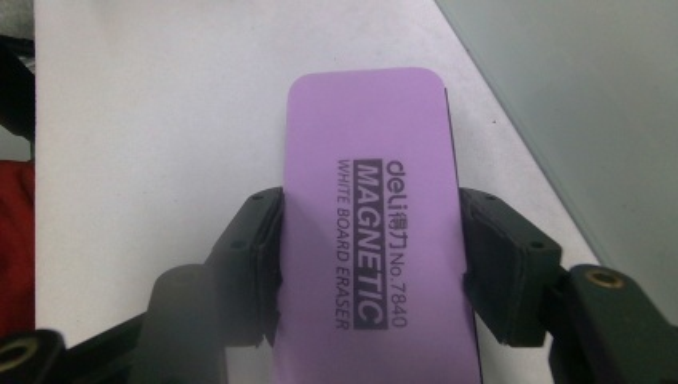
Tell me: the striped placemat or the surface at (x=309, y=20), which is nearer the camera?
I can't find the striped placemat in this picture.

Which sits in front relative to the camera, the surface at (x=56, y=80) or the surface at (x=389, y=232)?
The surface at (x=389, y=232).

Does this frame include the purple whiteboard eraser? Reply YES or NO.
YES.

